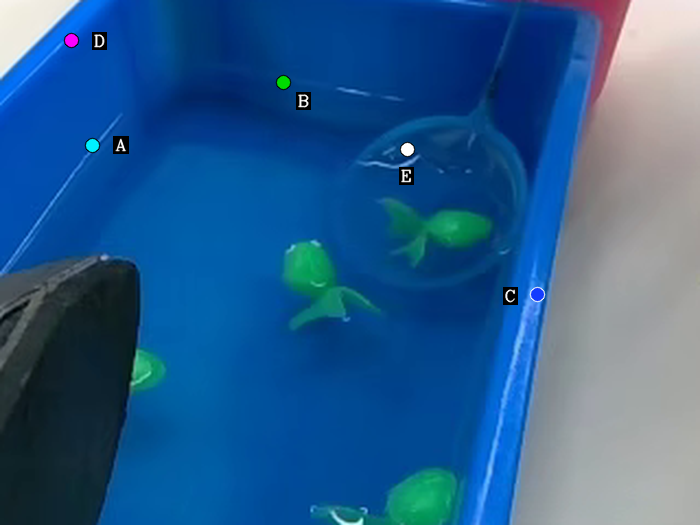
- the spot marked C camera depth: 8.6 inches
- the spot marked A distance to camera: 13.0 inches
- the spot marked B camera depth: 13.9 inches
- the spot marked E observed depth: 13.3 inches
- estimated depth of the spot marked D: 12.0 inches
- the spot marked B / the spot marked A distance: 3.2 inches
